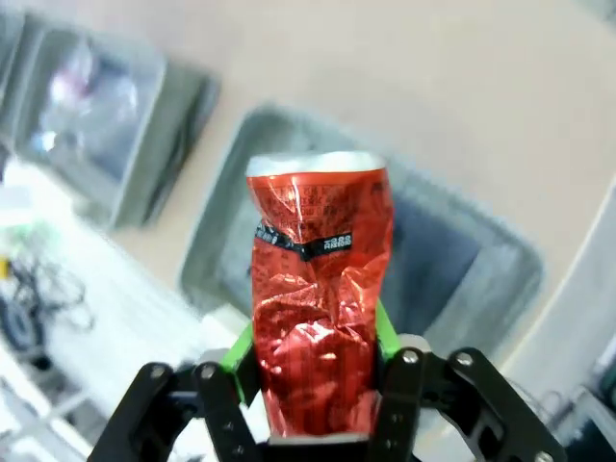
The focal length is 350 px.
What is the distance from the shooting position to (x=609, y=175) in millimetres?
281

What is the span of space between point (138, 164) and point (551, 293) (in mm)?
458

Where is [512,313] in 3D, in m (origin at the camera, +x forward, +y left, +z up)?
(0.246, -0.165, -0.062)

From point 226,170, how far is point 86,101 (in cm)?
33.3

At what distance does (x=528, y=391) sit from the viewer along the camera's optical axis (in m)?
1.08

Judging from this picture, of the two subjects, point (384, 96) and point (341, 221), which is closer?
point (341, 221)

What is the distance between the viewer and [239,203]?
14.23 inches

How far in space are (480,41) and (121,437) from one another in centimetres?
42.4

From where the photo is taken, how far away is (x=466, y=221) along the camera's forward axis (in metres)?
0.31

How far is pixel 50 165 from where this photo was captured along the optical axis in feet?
1.42

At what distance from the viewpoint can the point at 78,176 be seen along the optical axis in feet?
1.44

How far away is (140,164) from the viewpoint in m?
0.33

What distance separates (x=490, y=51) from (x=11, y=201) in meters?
0.97

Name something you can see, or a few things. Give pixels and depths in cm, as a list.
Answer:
- red can (320, 294): 11.6 cm
- grey basket (228, 208): 35.3 cm

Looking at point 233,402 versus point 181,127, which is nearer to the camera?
point 233,402

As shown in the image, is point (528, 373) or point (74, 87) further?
point (528, 373)

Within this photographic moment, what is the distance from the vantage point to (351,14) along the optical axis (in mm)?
338

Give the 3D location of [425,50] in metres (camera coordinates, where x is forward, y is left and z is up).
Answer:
(0.323, -0.125, 0.198)
